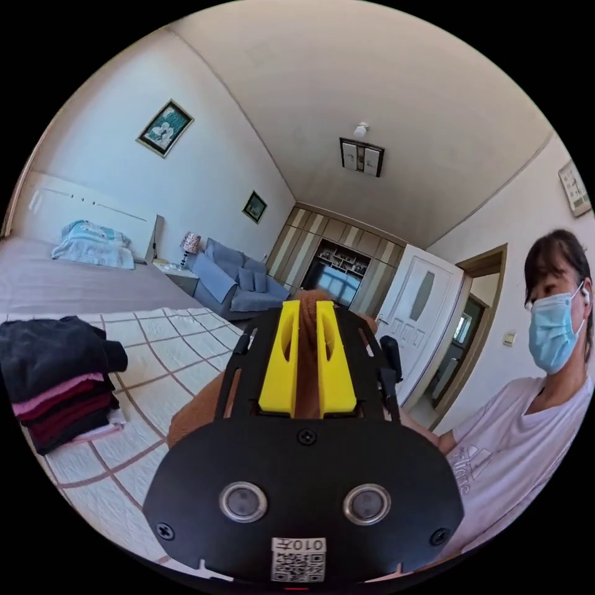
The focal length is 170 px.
I need the actual distance from the point at (268, 402) to the point at (392, 323), not the on-screen one. In feet, please. Roughly is fine. Tell me briefly. Answer: 9 feet
depth from camera for the point at (425, 346)
In feet, please. Roughly is fine. Tell me briefly. Answer: Roughly 7 feet.
The point at (380, 227) — depth? In feet, please. Roughly is fine. Tell me briefly. Answer: It's about 13 feet away.
The point at (392, 323): less than 10 feet from camera? Write 1 for yes and 0 for no. Answer: 1
